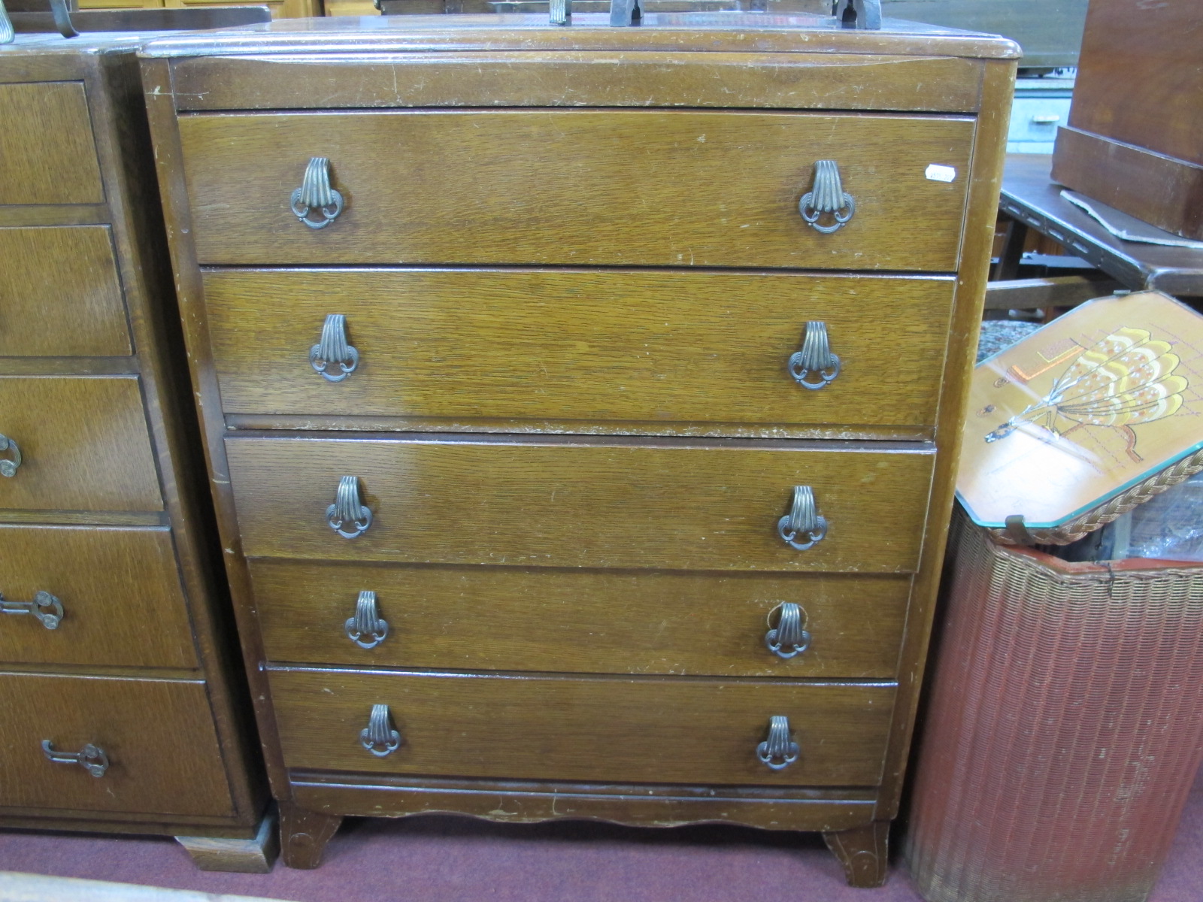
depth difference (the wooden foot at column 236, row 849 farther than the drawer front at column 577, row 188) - 0.35m
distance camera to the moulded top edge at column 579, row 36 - 1.12m
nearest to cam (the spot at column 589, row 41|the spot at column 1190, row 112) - The spot at column 589, row 41
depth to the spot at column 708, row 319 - 1.18m
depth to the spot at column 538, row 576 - 1.31m
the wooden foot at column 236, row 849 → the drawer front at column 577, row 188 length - 0.86m
